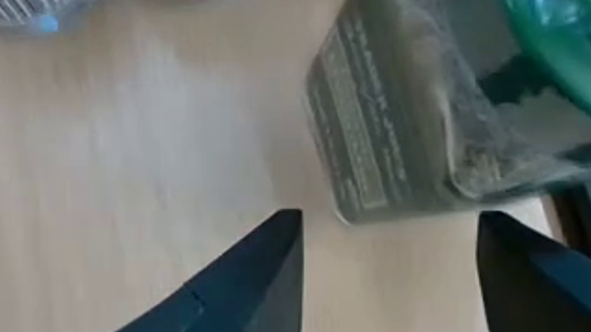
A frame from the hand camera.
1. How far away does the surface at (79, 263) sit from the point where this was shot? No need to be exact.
15cm.
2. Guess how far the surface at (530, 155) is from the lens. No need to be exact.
7cm.
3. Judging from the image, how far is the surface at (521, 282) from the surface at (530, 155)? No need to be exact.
2cm.
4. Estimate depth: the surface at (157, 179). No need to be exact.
15cm.
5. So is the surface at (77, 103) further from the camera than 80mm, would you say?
Yes.
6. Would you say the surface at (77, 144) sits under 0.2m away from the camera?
Yes.
